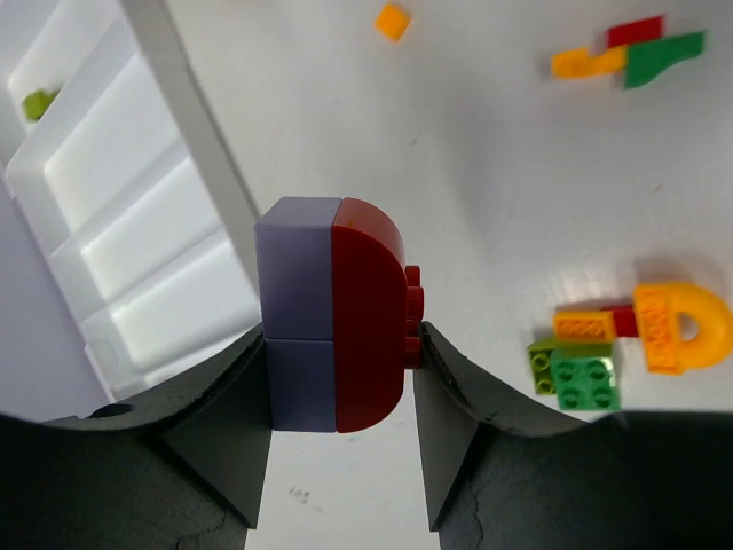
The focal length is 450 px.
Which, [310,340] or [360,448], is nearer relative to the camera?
[310,340]

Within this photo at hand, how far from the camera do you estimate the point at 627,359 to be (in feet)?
0.873

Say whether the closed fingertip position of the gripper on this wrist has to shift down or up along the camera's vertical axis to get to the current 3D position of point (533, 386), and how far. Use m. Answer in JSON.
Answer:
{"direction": "down", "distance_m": 0.055}

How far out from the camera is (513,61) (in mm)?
254

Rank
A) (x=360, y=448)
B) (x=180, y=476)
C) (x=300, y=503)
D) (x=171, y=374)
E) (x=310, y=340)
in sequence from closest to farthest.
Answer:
(x=180, y=476), (x=310, y=340), (x=360, y=448), (x=300, y=503), (x=171, y=374)

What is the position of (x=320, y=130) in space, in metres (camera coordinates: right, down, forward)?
(-0.033, -0.107, 0.325)

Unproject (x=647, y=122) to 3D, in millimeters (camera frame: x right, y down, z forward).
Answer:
(148, -82, 232)

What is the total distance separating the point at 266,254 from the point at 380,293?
30mm

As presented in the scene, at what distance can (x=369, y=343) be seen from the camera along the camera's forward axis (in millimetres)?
119

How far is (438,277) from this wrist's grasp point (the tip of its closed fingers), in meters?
0.172

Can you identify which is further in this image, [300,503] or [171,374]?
[171,374]

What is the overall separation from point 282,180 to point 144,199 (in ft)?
0.543

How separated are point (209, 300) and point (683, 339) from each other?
0.366m

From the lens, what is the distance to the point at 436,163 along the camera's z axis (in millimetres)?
290

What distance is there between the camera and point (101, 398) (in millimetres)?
491

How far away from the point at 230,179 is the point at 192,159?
0.110 feet

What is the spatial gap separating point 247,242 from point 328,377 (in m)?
0.252

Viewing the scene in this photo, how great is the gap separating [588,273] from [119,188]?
426mm

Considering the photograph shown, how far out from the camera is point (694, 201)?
0.231 meters

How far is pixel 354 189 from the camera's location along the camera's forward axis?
0.324 meters

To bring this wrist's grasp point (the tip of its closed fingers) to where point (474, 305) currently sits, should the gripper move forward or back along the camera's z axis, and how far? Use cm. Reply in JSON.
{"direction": "forward", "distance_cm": 15.4}

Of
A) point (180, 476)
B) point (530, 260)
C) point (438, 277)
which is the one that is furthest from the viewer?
point (438, 277)

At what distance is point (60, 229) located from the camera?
1.639ft

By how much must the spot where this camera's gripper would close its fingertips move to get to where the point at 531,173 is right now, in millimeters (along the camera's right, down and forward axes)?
(105, -80, 116)

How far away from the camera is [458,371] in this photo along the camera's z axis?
0.100 metres

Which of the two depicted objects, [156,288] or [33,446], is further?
[156,288]

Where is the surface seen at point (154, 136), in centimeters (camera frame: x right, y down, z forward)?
(-19.1, -12.7, 40.2)
